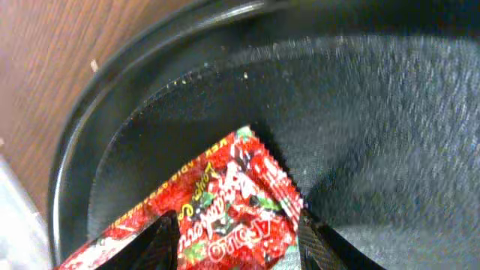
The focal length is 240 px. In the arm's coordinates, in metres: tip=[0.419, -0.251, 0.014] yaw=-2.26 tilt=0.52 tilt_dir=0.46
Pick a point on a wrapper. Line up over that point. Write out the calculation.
Wrapper: pixel (224, 202)
Spot straight below the gripper: (240, 220)
Gap right in the image ~ -0.007 m
Gap up in the image ~ 0.006 m
Image right, in the arm's axes = (cos(yaw), sin(yaw)) = (cos(-2.26), sin(-2.26)) = (-0.636, -0.772)
Image up, in the arm's axes = (-sin(yaw), cos(yaw)) = (0.772, -0.636)
Move = gap right * image right + gap up * image up = -0.007 * (-0.636, -0.772) + 0.006 * (0.772, -0.636) = (0.009, 0.002) m
Goal = tip + move = (0.419, -0.251) + (0.009, 0.002) = (0.428, -0.249) m
Length of the move = sqrt(0.009**2 + 0.002**2) = 0.009 m
Already lined up (within 0.02 m)? 0.009 < 0.02, so yes
